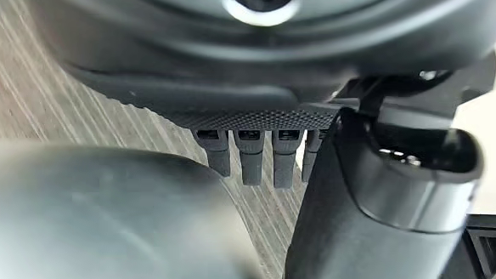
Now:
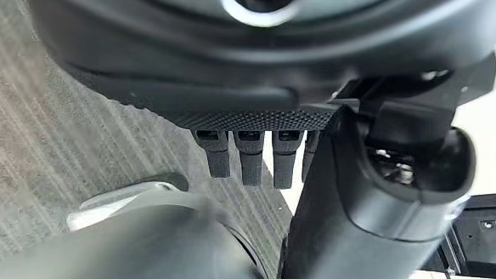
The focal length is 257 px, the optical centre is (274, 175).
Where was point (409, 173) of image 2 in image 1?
on the gripper
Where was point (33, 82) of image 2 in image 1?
hidden
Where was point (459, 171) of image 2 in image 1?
on the gripper
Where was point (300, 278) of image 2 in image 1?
on the gripper
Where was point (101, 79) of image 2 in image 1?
on the gripper
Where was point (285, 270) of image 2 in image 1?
on the gripper
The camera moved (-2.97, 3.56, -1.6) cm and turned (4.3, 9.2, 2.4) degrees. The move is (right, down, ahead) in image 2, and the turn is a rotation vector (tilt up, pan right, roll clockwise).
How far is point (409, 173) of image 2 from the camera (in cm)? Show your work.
Same point in image 1: it moves with the camera, so can't triangulate
Depth ≈ 5.3 cm
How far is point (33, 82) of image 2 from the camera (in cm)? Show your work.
Same point in image 1: hidden, so can't triangulate
Depth ≈ 46.4 cm
